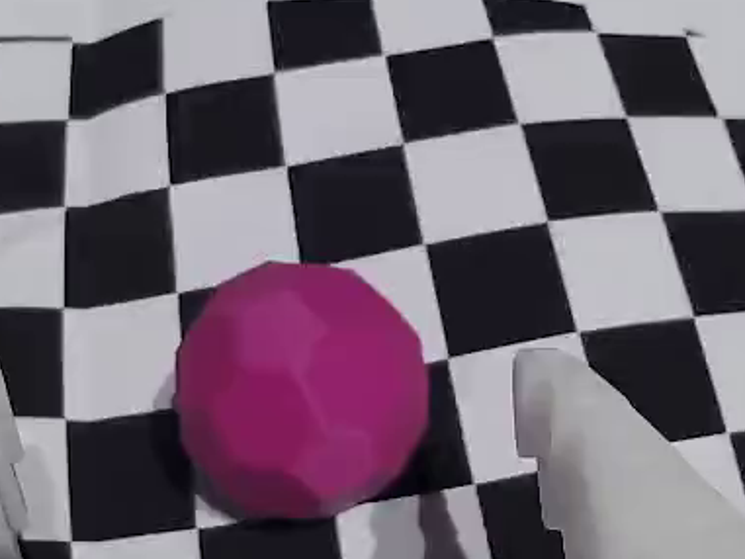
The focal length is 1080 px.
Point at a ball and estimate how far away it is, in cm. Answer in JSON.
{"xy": [300, 366], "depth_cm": 12.5}
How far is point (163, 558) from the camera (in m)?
0.142
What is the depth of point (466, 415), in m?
0.153
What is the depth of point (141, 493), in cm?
14.8
